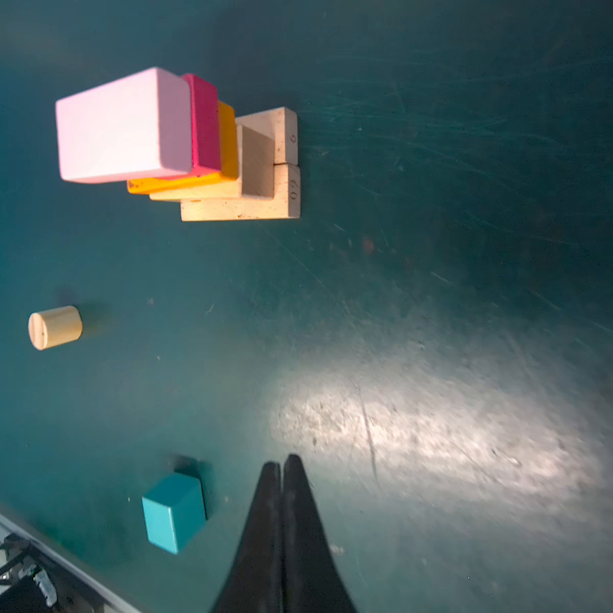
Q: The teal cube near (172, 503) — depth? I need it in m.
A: 0.231 meters
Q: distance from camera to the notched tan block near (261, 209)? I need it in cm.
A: 18.0 centimeters
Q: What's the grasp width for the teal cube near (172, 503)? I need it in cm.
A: 4.0 centimeters
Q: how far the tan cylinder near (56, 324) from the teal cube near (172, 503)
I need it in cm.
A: 16.6 centimeters
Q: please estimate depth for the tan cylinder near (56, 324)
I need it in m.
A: 0.289 meters
